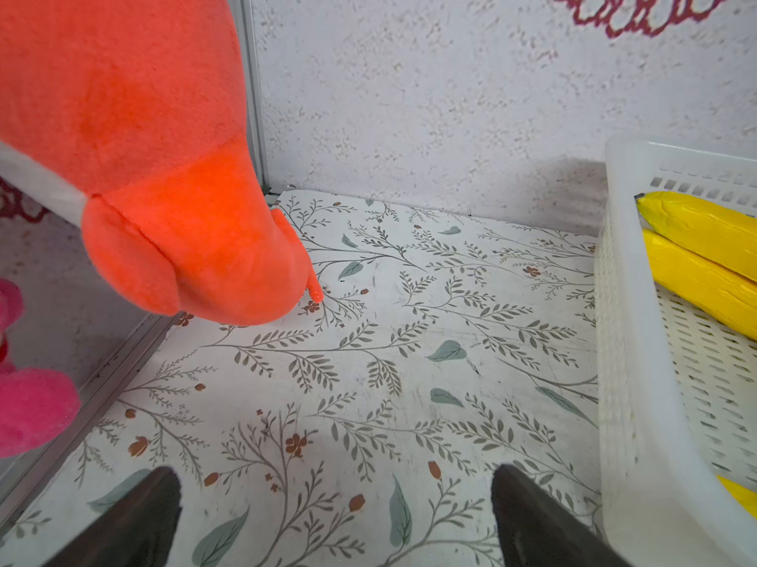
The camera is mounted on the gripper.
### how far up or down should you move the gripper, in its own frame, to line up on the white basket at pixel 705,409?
0.072m down

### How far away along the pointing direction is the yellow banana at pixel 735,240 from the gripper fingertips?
0.165m

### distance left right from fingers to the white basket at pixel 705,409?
0.235m right

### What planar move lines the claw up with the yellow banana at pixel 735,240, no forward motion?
0.280m right and 0.013m up

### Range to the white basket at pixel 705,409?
0.215m

